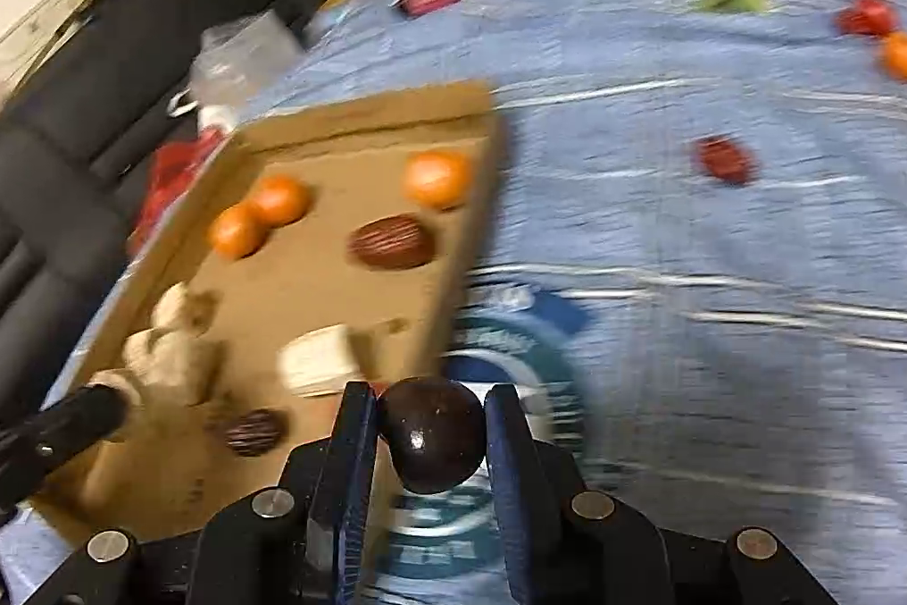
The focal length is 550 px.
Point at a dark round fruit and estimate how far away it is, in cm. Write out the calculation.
Position in the image: (433, 432)
Edge pixels: (423, 376), (443, 492)
Size in pixels = √((443 − 423)² + (492 − 376)²) = 118 px
True size ≈ 2.6 cm
Distance from the camera = focal length × true size ÷ size in pixels = 550 × 2.6 ÷ 118 = 12.1 cm
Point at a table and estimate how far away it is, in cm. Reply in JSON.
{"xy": [835, 426], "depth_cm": 14.8}
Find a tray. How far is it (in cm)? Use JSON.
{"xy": [469, 212], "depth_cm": 25.1}
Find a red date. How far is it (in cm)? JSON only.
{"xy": [725, 160], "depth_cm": 23.0}
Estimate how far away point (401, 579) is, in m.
0.177
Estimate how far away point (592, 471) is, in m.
0.180
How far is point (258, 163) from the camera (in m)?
0.401
